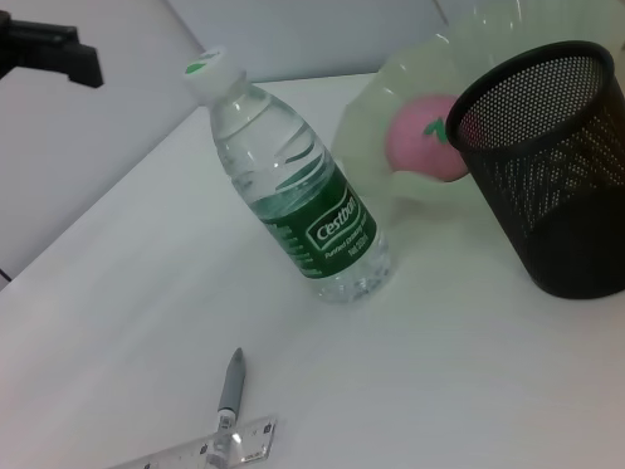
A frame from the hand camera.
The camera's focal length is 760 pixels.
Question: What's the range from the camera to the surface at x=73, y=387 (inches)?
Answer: Roughly 24.2 inches

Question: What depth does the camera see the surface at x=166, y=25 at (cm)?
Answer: Roughly 95.2 centimetres

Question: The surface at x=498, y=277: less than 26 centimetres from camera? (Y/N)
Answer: N

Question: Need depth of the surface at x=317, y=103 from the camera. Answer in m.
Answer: Roughly 0.783 metres

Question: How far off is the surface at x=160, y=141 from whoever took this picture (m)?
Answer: Roughly 0.976 metres

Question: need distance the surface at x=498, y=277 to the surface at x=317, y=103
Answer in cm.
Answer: Roughly 39.6 centimetres

